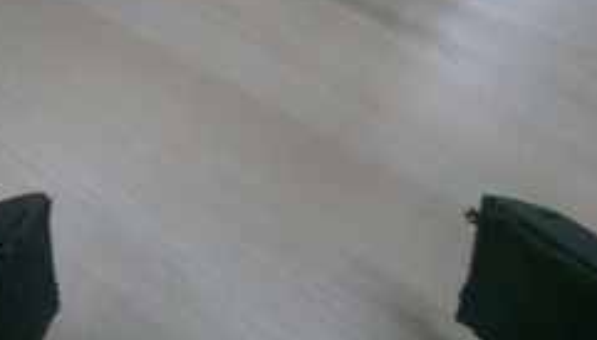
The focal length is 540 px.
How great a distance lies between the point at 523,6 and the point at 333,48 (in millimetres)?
64

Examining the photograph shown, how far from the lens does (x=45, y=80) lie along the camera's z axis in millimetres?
139

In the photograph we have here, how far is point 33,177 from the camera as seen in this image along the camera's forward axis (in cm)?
12.2

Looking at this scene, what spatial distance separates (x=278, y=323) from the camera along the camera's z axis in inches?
4.40

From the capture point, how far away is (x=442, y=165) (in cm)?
14.1

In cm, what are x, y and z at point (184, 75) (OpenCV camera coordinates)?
(-3.2, -2.6, 14.6)

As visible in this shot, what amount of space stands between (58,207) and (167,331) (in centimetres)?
4.0

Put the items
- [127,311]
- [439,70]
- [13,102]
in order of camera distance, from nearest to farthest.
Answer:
[127,311], [13,102], [439,70]

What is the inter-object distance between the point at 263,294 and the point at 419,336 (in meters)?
0.033

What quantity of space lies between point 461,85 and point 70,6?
4.58 inches

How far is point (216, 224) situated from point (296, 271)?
0.021 m

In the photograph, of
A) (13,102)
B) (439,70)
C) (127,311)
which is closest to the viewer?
(127,311)

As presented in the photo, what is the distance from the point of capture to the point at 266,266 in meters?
0.118

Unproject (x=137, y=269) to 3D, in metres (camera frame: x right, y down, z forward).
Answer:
(-0.035, 0.022, 0.114)

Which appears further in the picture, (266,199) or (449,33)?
(449,33)

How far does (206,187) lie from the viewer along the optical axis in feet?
0.418

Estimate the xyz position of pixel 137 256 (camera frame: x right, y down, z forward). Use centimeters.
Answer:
(-3.6, 1.9, 11.5)

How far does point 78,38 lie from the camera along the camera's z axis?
14.9 cm

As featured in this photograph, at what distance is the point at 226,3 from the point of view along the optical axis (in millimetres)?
165

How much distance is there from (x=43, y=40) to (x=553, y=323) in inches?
5.53

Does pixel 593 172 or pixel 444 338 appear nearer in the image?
pixel 444 338

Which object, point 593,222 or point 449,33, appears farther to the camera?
point 449,33

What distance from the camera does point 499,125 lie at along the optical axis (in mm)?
151
